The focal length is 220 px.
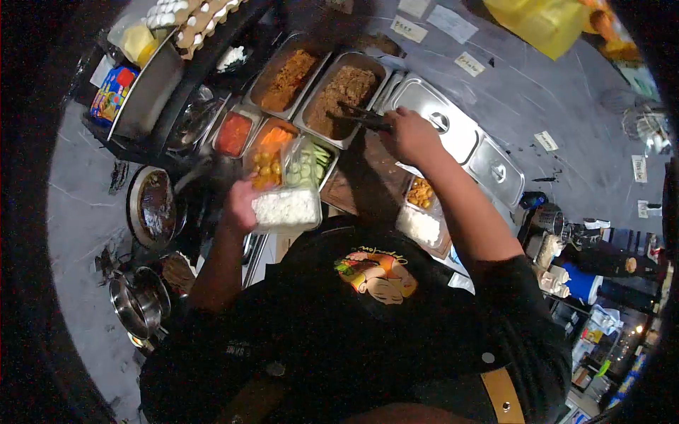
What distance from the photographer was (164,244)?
532mm

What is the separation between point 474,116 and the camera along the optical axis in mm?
558

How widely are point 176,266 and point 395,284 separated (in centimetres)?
72.3

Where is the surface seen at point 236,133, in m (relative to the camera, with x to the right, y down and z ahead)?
(-0.343, -0.239, 0.576)

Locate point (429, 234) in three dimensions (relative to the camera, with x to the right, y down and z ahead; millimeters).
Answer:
(267, 75, 676)

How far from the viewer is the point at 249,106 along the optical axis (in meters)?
0.614

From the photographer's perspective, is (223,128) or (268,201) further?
(223,128)

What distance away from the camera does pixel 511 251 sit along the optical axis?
302mm

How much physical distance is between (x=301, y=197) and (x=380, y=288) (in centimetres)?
31.6

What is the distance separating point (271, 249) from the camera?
1371mm

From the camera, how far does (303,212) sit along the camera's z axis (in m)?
0.498

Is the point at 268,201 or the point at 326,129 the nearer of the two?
the point at 268,201

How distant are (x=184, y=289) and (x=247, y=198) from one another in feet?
1.534

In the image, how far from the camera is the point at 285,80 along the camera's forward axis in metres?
0.609

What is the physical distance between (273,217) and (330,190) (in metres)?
0.224

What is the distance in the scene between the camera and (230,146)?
1.919ft

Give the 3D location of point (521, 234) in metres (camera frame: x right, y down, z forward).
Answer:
(0.796, 0.105, 0.753)

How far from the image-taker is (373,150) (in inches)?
27.09

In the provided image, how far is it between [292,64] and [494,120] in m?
0.689

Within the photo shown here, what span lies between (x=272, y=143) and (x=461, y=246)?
2.194 ft
